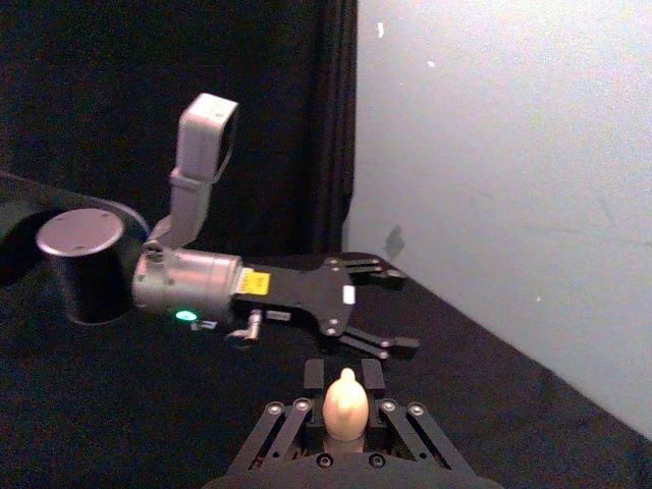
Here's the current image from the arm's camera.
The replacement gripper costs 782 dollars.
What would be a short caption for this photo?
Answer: Two robot grippers over a black surface
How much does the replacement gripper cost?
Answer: The replacement gripper costs 782 dollars.
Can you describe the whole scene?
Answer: A robot arm with a silver wrist and an open black gripper reaches in from the left over a black surface. At the bottom, another black gripper has a small rounded object between its fingers. A black curtain hangs behind, and a plain pale wall is on the right.
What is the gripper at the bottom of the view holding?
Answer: A smooth, pale orange, egg-shaped object with a small tip
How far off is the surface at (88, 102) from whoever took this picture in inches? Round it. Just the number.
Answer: 31
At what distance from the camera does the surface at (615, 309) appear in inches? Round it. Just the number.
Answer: 16
